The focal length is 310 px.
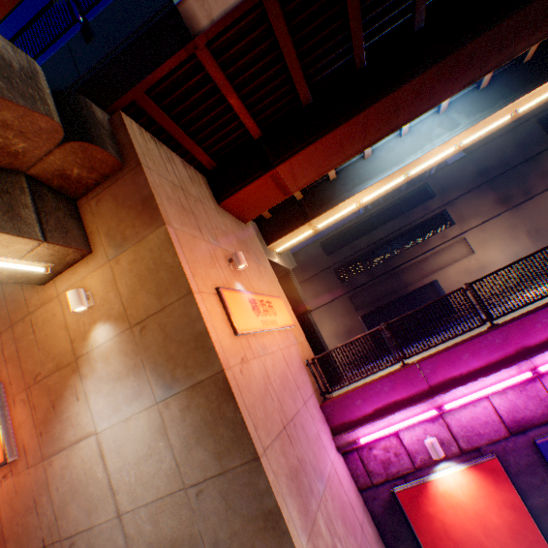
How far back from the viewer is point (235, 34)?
717 centimetres

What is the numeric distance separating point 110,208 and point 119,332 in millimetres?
2613

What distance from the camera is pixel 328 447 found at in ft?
25.8

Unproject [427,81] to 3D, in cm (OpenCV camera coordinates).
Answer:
(436, -545, 873)

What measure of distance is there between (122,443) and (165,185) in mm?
5306

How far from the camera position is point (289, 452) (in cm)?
593

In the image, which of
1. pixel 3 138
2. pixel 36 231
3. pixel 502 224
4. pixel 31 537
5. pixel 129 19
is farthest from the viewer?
pixel 502 224

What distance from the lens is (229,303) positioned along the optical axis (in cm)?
668

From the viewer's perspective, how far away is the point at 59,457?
626cm

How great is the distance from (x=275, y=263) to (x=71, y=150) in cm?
1022

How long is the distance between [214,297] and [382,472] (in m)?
6.50

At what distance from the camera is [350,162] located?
1423cm

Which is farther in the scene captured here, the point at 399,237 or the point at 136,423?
the point at 399,237

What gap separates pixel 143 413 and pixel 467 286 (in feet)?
27.7

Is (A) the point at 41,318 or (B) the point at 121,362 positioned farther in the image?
(A) the point at 41,318

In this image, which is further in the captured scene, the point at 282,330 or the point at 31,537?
the point at 282,330

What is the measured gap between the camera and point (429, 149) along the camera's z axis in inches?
520

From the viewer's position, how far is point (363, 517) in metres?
7.61

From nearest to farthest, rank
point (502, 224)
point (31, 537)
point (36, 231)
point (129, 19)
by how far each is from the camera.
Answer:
point (36, 231)
point (31, 537)
point (129, 19)
point (502, 224)

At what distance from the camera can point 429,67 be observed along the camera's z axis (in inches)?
327

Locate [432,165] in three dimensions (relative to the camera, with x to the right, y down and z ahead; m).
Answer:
(7.63, -5.23, 14.78)

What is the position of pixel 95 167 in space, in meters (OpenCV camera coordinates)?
(-3.65, -2.19, 6.43)

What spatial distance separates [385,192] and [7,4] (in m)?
14.3
